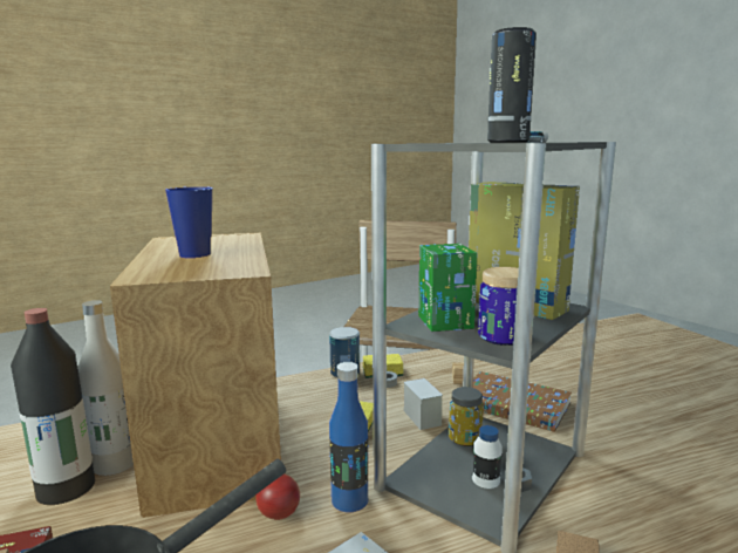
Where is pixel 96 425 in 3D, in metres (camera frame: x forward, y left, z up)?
(0.890, 0.460, -0.253)

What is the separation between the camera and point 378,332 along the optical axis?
2.617 ft

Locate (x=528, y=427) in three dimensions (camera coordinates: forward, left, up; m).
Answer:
(1.059, -0.321, -0.302)

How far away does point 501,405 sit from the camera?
109.2 cm

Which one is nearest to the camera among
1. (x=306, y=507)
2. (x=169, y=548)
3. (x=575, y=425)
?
(x=169, y=548)

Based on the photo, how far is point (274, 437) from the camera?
828 mm

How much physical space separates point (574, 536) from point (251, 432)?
48.7 centimetres

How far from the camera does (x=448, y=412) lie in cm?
111.5

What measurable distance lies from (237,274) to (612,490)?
2.282 ft

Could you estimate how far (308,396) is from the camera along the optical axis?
1192 millimetres

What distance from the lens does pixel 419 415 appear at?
104.5 centimetres

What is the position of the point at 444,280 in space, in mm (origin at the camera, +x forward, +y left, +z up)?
(768, -110, -6)

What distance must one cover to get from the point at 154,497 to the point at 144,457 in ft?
0.230

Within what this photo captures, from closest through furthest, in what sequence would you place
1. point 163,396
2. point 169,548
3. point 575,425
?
point 169,548 < point 163,396 < point 575,425

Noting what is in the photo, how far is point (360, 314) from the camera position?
2.277 m

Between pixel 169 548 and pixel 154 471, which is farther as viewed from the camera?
pixel 154 471

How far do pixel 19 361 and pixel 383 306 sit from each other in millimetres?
551

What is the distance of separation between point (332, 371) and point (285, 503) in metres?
0.517

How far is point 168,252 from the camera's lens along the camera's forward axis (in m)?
0.940

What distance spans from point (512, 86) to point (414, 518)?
631mm

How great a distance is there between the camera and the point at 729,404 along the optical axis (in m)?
1.142

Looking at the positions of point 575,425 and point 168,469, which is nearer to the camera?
point 168,469
